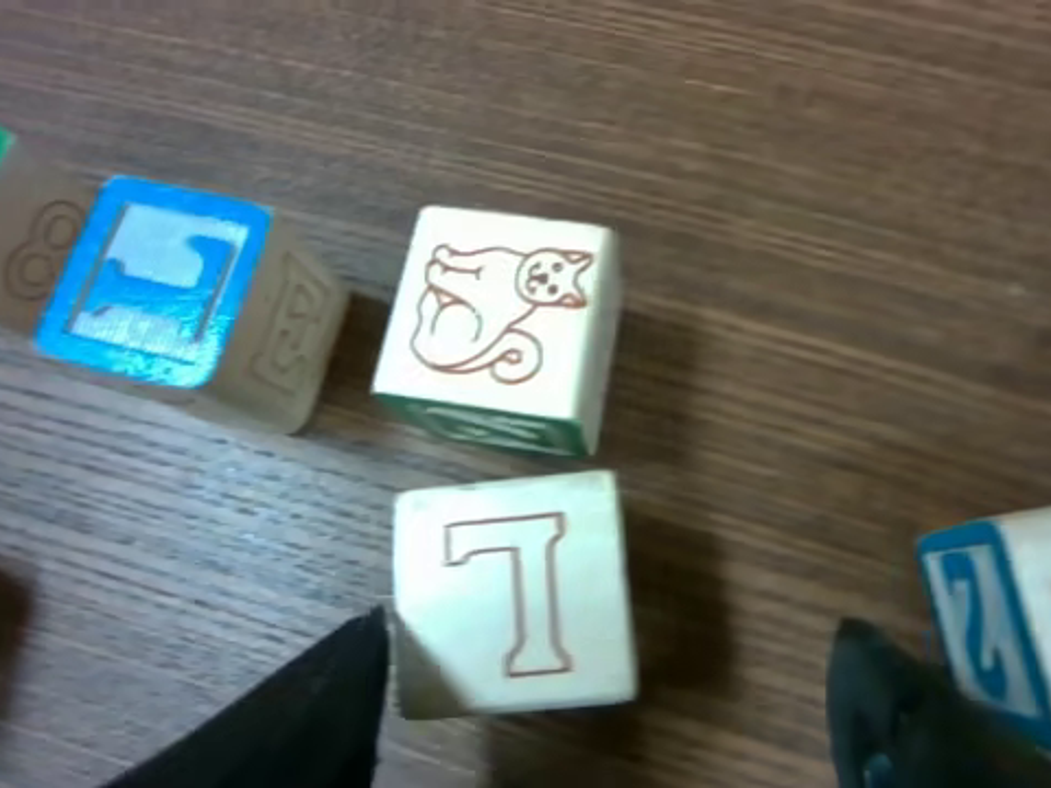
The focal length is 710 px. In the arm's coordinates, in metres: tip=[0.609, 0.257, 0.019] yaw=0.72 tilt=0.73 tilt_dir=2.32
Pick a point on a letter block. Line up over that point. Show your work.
Letter block: at (515, 638)
Where the gripper would land: (607, 652)
Gap right in the image: about -0.011 m
Gap up in the image: about 0.002 m
Image right, in the arm's axes = (cos(yaw), sin(yaw)) = (cos(0.72), sin(0.72)) = (0.752, 0.659)
Image up, in the arm's axes = (-sin(yaw), cos(yaw)) = (-0.659, 0.752)
Move = gap right * image right + gap up * image up = -0.011 * (0.752, 0.659) + 0.002 * (-0.659, 0.752) = (-0.010, -0.006) m
New position = tip + move = (0.609, 0.257) + (-0.010, -0.006) = (0.599, 0.251) m
Distance to move = sqrt((-0.010)^2 + (-0.006)^2) = 0.012 m
Lined up to begin with (within 0.02 m)? 0.012 < 0.02, so yes
